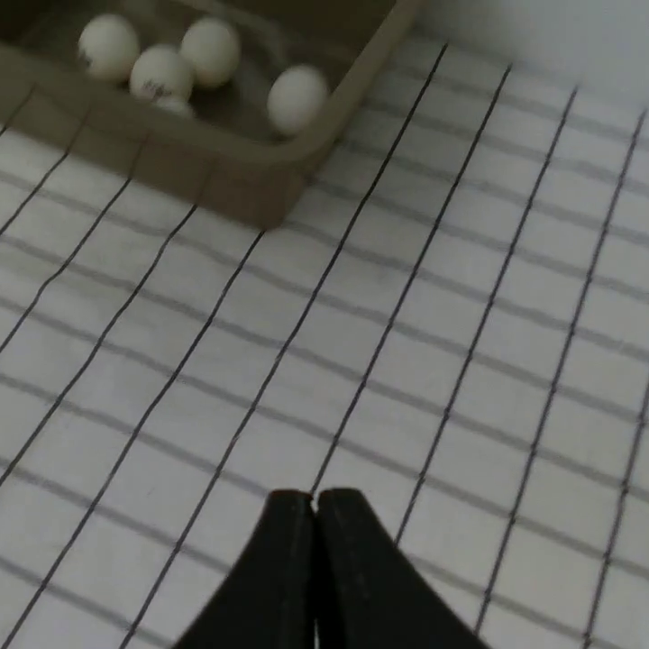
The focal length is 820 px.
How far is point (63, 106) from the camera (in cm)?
48.3
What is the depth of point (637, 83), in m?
0.550
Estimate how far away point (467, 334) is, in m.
0.468
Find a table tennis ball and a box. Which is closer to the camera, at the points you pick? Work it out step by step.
Table tennis ball: pixel (212, 46), depth ≈ 54.1 cm
Box: pixel (200, 165), depth ≈ 46.1 cm
Depths: 46.1 < 54.1
Closer: box
